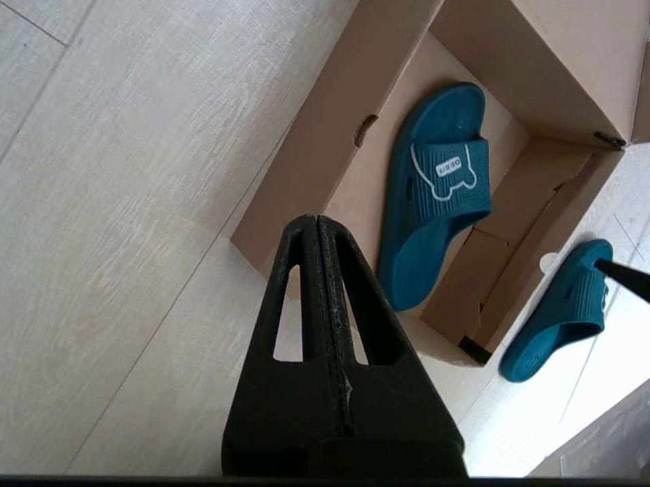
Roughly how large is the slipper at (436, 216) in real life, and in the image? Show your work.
Physical span ~ 25.4 cm
Opposite edges: (427, 296), (453, 85)
Apparent span = sqrt((453 - 427)**2 + (296 - 85)**2) = 213 px
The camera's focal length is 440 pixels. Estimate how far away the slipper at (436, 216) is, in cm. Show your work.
Distance from the camera = focal length * physical span / apparent span = 440 * 25.4 / 213 = 52.5 cm
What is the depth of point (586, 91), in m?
0.45
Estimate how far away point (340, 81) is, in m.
0.39
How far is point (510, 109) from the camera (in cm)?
54.8
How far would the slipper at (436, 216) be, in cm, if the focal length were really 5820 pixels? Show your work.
Distance from the camera = focal length * physical span / apparent span = 5820 * 25.4 / 213 = 694.0 cm
